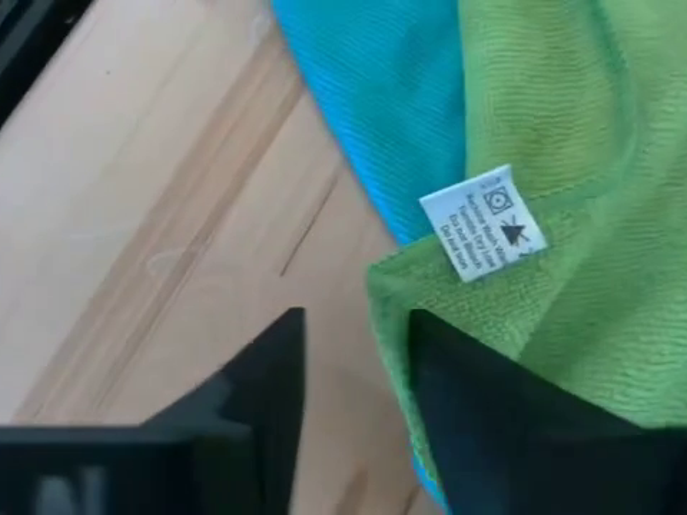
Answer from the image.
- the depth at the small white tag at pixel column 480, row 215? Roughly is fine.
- 13 cm
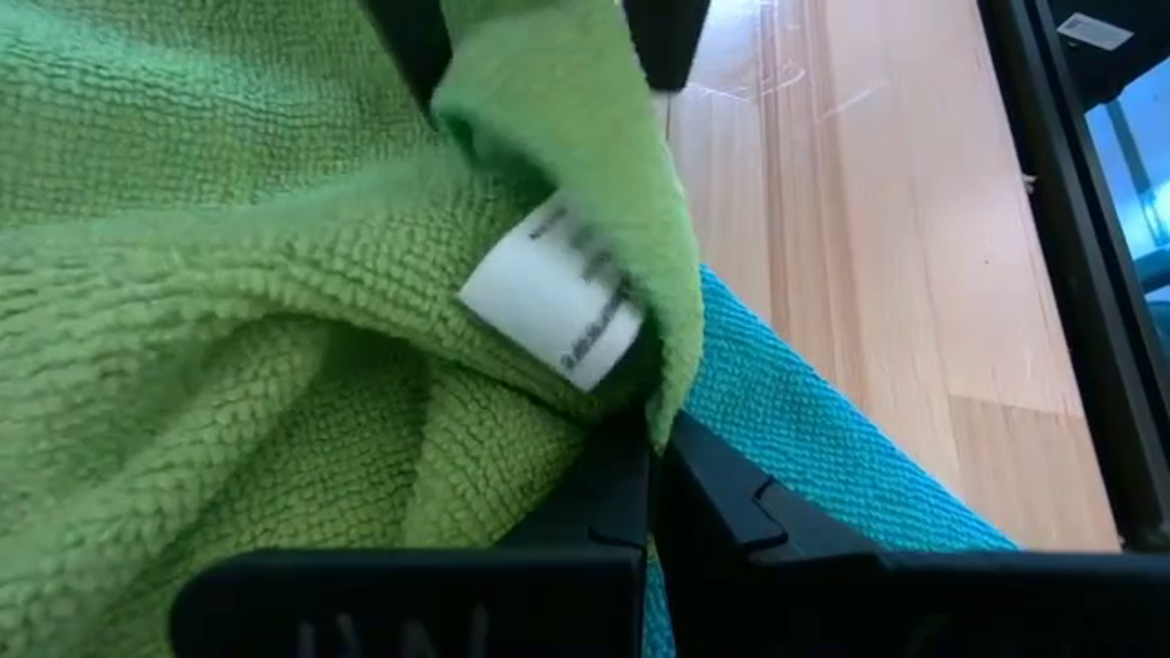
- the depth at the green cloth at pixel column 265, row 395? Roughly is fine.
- 9 cm
